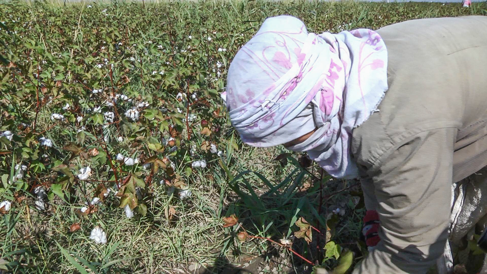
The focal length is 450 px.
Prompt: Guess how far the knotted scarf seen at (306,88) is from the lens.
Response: 92.1 cm

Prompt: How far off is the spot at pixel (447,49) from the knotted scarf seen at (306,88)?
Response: 31.0 cm

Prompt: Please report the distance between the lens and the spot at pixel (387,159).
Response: 90.7 cm

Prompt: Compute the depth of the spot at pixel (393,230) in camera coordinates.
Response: 97.5 cm

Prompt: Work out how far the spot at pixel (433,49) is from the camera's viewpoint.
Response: 93.8 cm

